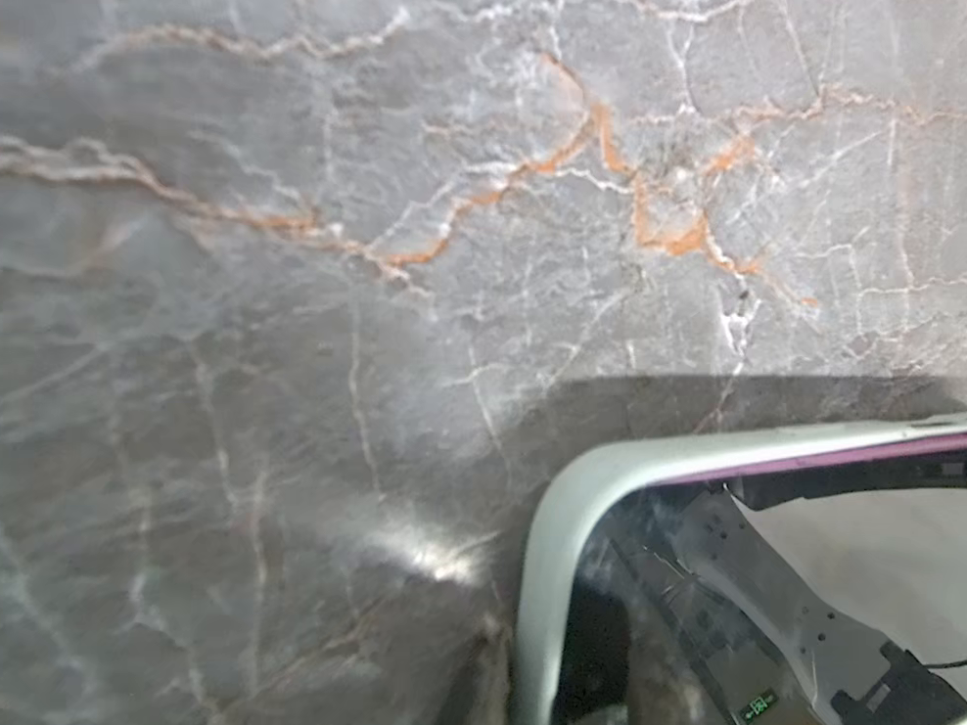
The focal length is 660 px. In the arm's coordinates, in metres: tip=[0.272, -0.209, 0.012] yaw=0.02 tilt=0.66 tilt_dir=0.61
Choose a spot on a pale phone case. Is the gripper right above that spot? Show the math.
Pale phone case: pixel (546, 520)
Going straight down, the gripper lands at: (546, 658)
Error right in the image ~ 0.002 m
Error up in the image ~ 0.018 m
Image right, in the arm's axes = (cos(yaw), sin(yaw)) = (cos(0.02), sin(0.02)) = (1.000, 0.020)
Image up, in the arm's axes = (-sin(yaw), cos(yaw)) = (-0.020, 1.000)
Move = error right * image right + error up * image up = 0.002 * (1.000, 0.020) + 0.018 * (-0.020, 1.000) = (0.002, 0.018) m
Target = tip + move = (0.272, -0.209) + (0.002, 0.018) = (0.274, -0.191) m
Distance to move = sqrt(0.002**2 + 0.018**2) = 0.018 m
Lined up (within 0.02 m)? 0.018 < 0.02, so yes
